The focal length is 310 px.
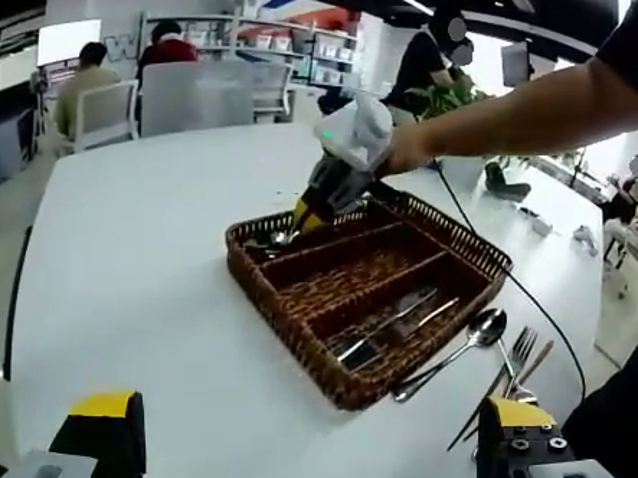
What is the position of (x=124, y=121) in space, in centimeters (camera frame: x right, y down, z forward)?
(-119.6, -74.1, 149.7)

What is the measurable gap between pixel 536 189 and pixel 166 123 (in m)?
1.526

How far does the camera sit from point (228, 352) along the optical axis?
0.871 feet

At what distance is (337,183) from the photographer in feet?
1.169

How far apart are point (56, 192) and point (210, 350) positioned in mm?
549

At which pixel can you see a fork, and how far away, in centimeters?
(517, 362), 29.3 centimeters

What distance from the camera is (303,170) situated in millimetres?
688

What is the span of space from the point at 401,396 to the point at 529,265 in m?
0.432

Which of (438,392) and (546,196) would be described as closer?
(438,392)

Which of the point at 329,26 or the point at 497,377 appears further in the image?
the point at 329,26

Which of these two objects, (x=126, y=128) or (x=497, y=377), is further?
(x=126, y=128)

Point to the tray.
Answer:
(284, 290)

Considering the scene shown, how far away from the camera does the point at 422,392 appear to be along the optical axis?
257 mm

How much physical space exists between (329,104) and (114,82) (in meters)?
1.476

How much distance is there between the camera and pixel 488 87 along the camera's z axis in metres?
3.987

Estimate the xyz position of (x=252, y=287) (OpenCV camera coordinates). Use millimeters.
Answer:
(-69, 50, 309)

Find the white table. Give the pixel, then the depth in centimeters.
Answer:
(140,268), 33.7 centimeters

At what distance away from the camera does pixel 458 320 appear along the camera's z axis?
0.287 m

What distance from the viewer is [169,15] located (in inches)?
119.44

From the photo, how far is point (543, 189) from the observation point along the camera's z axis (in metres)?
1.105
